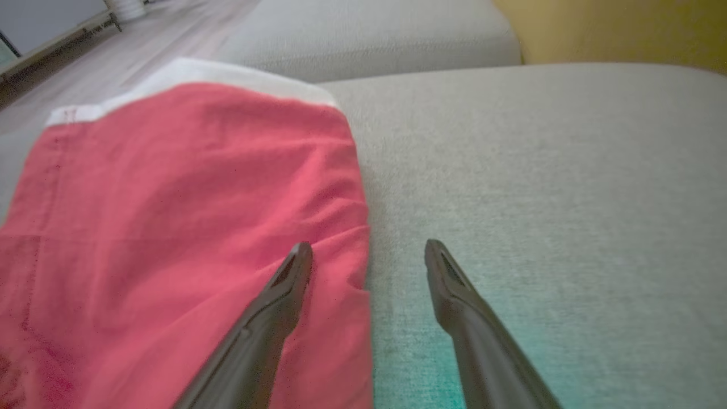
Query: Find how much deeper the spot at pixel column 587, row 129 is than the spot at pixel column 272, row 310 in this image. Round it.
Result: ~11 cm
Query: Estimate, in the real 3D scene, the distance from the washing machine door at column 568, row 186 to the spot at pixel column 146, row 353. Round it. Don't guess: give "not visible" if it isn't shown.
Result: not visible
